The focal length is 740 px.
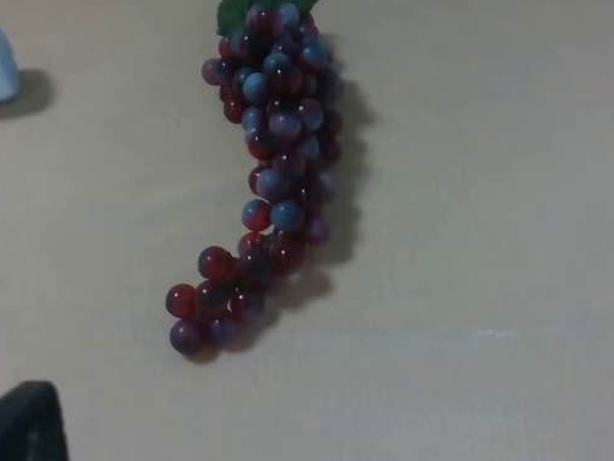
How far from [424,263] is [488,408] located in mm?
93

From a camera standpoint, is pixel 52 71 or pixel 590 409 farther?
pixel 52 71

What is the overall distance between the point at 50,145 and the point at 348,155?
20.2cm

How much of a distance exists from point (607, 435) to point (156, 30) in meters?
0.433

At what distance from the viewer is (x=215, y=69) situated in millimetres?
501

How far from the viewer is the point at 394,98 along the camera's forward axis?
523 millimetres

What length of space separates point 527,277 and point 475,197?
6.5cm

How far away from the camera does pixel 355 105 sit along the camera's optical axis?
52.1 cm

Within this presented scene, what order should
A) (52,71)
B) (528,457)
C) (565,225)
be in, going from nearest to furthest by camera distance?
(528,457)
(565,225)
(52,71)

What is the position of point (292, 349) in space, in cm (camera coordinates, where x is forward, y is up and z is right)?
(39.8, -6.4, -0.8)

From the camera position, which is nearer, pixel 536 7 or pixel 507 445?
pixel 507 445

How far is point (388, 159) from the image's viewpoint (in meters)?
0.485

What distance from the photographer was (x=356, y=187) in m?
0.471

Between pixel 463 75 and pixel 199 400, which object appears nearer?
pixel 199 400

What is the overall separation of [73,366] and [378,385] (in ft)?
0.530

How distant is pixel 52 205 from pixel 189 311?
13.8 cm

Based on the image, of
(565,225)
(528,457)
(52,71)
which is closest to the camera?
(528,457)

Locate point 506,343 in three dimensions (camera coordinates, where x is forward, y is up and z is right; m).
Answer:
(0.395, -0.060, 0.106)

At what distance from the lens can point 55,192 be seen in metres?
0.479

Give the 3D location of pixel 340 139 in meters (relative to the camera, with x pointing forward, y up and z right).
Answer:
(0.499, 0.062, 0.023)

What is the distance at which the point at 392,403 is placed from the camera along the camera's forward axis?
0.376m

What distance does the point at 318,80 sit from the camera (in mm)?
481

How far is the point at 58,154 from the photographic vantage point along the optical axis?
1.643 feet
